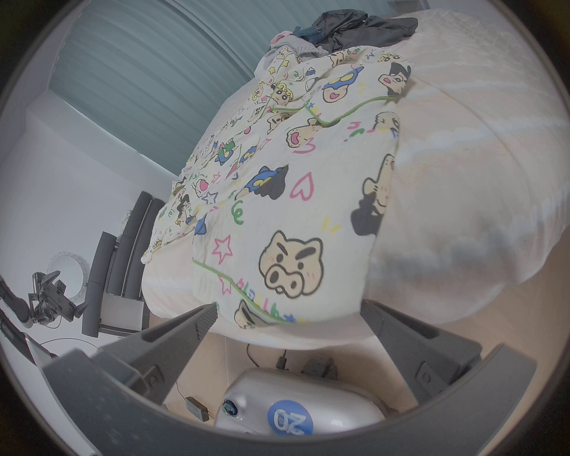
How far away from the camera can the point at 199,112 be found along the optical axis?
126.1cm

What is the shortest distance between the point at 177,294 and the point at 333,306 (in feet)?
0.683

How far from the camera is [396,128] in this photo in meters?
0.082

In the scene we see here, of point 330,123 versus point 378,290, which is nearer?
point 378,290

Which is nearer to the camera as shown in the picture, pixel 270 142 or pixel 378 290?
pixel 378 290

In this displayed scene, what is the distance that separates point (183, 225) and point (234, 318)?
6.14 inches

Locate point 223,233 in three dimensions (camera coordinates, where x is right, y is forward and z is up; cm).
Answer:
(-5.7, 13.8, -0.5)

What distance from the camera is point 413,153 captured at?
0.256ft

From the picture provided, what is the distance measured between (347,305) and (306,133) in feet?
0.493

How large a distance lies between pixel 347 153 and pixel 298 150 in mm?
44

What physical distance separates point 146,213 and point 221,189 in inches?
75.81

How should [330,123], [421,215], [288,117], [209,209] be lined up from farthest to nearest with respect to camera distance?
1. [288,117]
2. [209,209]
3. [330,123]
4. [421,215]

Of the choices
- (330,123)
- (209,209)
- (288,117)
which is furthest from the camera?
(288,117)

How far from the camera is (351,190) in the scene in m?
0.087

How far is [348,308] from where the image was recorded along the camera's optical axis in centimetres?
7.5

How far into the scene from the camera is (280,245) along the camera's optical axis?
10.5 centimetres

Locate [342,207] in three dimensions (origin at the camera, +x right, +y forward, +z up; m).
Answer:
(0.034, 0.088, 0.012)

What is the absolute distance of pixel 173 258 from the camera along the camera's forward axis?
20.0 cm

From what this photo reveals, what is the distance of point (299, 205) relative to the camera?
0.105 meters

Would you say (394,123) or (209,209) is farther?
(209,209)

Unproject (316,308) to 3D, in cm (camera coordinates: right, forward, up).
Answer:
(1.8, 8.1, -4.6)

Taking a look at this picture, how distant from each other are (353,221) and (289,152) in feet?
0.291

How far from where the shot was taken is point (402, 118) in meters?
0.090
